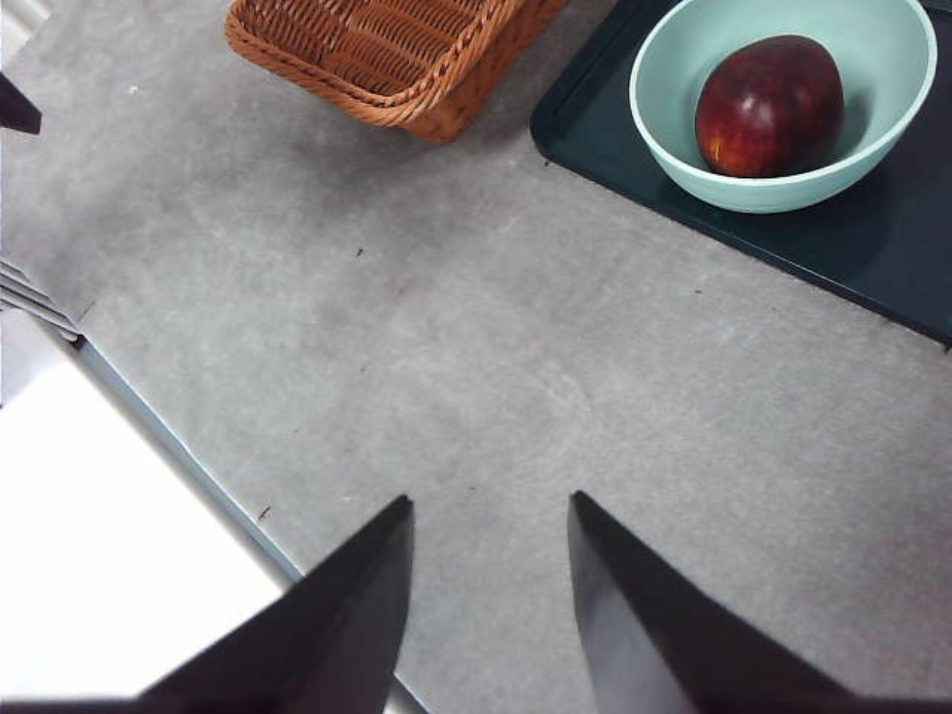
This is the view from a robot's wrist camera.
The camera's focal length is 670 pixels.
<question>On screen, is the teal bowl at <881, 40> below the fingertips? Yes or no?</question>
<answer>no</answer>
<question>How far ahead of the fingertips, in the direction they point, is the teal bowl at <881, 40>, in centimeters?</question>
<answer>about 22.1 centimeters</answer>
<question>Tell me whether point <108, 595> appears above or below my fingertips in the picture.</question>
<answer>below</answer>
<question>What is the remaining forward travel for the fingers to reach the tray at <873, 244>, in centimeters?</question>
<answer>about 19.3 centimeters</answer>
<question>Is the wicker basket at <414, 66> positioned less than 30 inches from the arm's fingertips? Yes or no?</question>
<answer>yes</answer>
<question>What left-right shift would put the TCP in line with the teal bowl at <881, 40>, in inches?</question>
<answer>right 6.8 inches</answer>
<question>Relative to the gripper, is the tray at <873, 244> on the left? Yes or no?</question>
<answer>no</answer>
